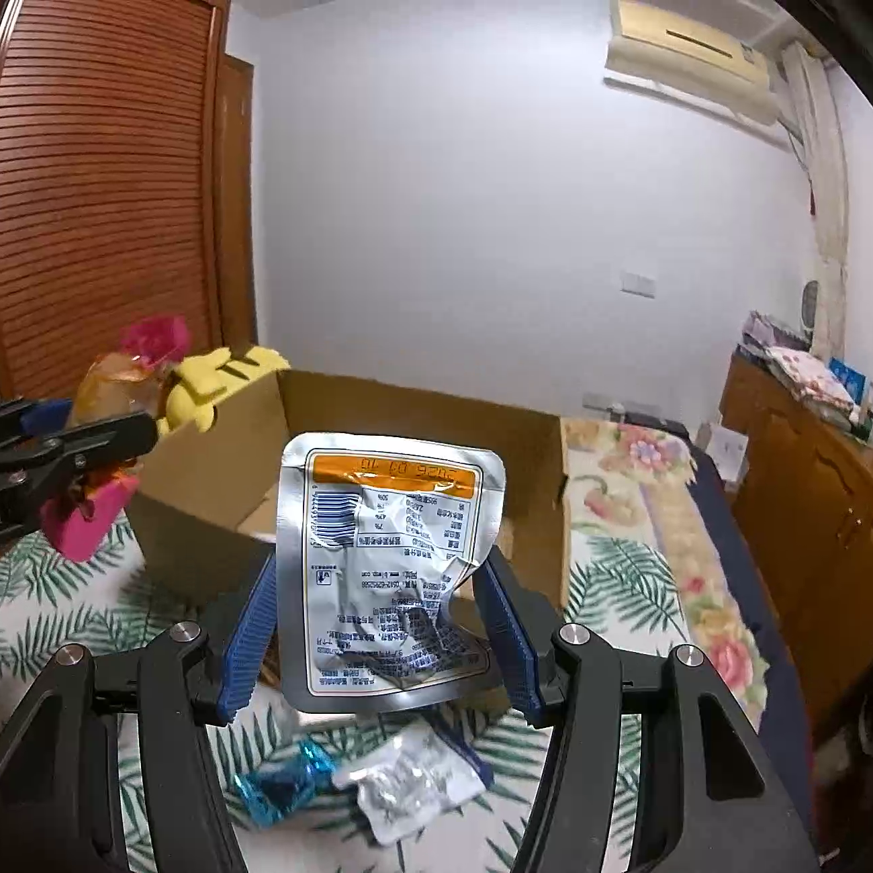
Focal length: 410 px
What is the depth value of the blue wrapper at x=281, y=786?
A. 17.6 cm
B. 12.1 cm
A. 17.6 cm
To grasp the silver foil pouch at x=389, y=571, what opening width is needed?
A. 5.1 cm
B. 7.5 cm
A. 5.1 cm
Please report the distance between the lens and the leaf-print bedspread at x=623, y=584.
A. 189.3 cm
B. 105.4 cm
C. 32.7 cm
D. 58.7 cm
C. 32.7 cm
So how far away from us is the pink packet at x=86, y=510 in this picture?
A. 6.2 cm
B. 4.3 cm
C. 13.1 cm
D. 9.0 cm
C. 13.1 cm
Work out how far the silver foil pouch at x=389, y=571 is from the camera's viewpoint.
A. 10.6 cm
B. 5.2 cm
A. 10.6 cm
